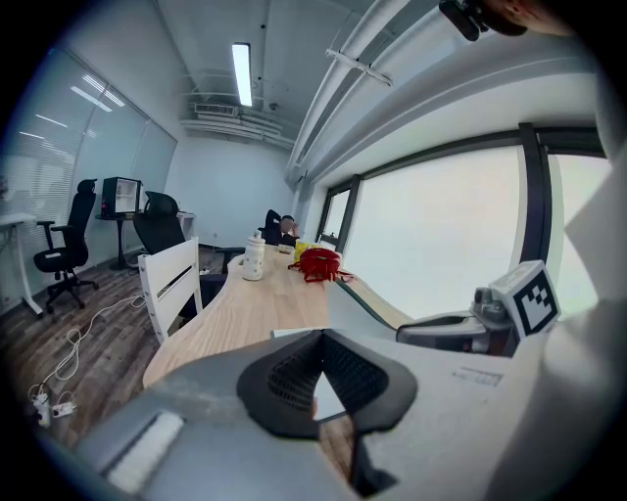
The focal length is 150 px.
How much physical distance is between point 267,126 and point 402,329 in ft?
12.36

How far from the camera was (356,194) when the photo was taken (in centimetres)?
169.6

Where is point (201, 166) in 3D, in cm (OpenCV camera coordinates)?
(-259.3, -195.6, 253.0)

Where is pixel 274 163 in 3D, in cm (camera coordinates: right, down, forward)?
(-97.7, -208.6, 304.3)

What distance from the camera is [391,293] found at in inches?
42.45

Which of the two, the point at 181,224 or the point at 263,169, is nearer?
the point at 181,224

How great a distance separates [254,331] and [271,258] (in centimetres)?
66.4

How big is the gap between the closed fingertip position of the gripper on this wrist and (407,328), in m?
0.12

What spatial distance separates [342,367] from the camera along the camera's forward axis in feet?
0.26

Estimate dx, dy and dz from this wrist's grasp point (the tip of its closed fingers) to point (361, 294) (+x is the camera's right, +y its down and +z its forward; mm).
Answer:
(206, 144, 581)

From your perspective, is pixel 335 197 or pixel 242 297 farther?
pixel 335 197

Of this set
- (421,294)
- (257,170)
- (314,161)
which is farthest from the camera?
(257,170)

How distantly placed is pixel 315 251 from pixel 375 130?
1.15 meters

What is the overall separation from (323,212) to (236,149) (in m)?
2.55

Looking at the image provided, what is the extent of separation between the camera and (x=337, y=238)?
77.47 inches

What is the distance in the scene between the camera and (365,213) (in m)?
1.56

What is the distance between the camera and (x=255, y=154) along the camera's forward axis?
2859 millimetres

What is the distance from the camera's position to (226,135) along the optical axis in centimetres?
254.5

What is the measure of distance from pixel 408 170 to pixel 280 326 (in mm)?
1440

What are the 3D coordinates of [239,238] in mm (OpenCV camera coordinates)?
(-1781, -357, 3160)

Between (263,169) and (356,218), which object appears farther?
(263,169)

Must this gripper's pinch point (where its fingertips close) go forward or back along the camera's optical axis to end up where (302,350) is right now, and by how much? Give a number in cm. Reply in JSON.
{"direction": "back", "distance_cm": 3.1}

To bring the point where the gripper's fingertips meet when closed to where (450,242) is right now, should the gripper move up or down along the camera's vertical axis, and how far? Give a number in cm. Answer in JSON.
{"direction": "up", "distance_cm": 12.2}

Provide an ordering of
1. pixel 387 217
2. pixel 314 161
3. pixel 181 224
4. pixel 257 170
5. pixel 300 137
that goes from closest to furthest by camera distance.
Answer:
pixel 387 217 → pixel 300 137 → pixel 314 161 → pixel 181 224 → pixel 257 170

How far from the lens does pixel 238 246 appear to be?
3.19m

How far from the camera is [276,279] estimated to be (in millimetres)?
624

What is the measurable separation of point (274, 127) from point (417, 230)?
3344 millimetres
